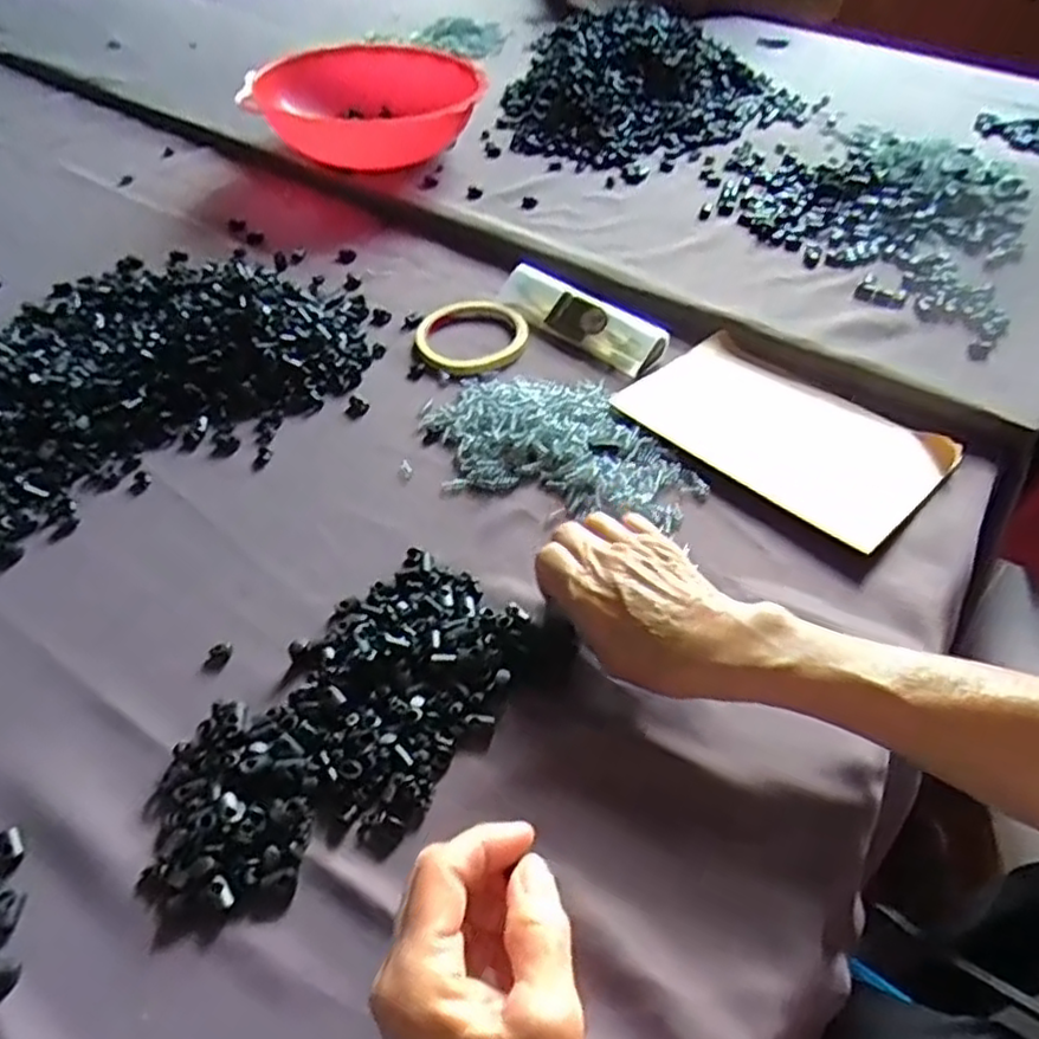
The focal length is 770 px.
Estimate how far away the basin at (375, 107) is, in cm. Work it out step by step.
Endpoints: (235, 100), (480, 100)
Real size: about 27.4 cm
Size in pixels = 480 - 235 = 245 px
Distance = focal length * real size / size in pixels = 770 * 27.4 / 245 = 86.1 cm
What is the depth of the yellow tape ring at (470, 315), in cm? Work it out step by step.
Endpoints: (413, 339), (527, 339)
Real size: about 9.3 cm
Size in pixels = 527 - 413 = 114 px
Distance = focal length * real size / size in pixels = 770 * 9.3 / 114 = 62.8 cm
